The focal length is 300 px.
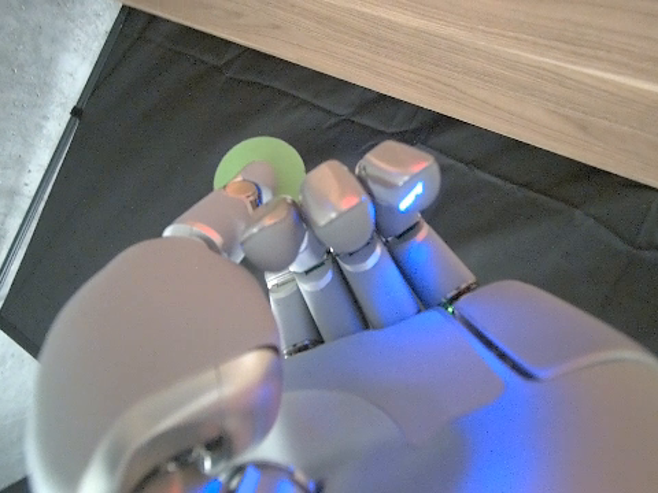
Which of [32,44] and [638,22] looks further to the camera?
[32,44]

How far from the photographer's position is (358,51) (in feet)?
1.560

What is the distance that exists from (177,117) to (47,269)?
0.489 meters

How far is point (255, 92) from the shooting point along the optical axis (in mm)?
623

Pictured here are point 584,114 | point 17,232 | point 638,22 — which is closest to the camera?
point 638,22

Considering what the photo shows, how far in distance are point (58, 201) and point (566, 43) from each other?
1.000 m

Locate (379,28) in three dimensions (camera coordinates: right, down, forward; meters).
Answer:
(0.065, -0.264, 0.413)

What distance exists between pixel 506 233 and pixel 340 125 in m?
0.336

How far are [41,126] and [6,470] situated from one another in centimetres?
108.7

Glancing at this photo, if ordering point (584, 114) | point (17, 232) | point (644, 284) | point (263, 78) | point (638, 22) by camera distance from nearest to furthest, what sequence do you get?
point (638, 22), point (584, 114), point (644, 284), point (263, 78), point (17, 232)

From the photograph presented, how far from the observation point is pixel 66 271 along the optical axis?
0.706 meters

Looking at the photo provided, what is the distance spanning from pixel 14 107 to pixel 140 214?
1.184 ft

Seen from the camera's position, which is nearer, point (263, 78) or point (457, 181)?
point (457, 181)

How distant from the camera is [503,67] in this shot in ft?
1.263

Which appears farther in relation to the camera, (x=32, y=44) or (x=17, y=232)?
(x=17, y=232)

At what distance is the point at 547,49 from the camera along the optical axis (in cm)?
33.8

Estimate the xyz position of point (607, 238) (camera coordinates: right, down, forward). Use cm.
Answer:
(41.8, -1.0, 48.6)

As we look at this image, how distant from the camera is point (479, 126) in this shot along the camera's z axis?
1.743 feet

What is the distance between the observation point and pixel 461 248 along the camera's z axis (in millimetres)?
528

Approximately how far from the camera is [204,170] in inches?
25.12

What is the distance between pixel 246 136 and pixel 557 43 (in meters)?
0.499

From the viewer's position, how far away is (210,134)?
2.100ft

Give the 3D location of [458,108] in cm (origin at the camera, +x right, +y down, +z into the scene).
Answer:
(20.2, -19.9, 49.9)
